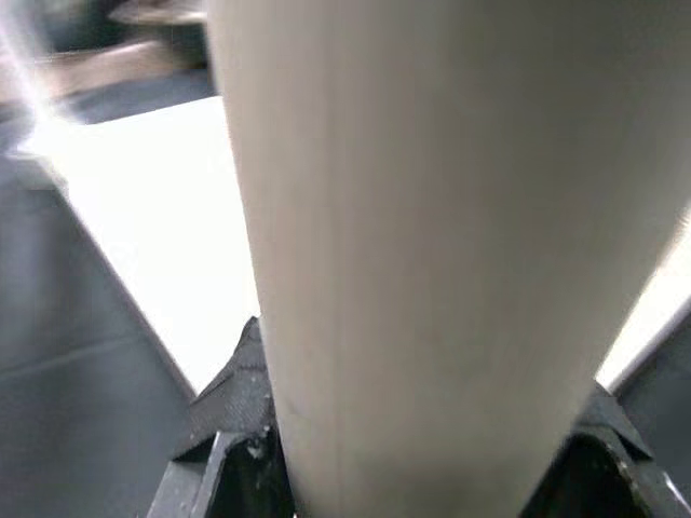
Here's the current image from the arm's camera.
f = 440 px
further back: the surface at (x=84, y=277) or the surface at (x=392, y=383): surface at (x=84, y=277)
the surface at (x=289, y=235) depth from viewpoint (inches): 2
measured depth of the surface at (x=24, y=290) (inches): 12
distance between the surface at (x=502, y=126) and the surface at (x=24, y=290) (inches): 14
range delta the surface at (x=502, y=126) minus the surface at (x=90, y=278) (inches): -11
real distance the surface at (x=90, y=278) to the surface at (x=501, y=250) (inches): 13
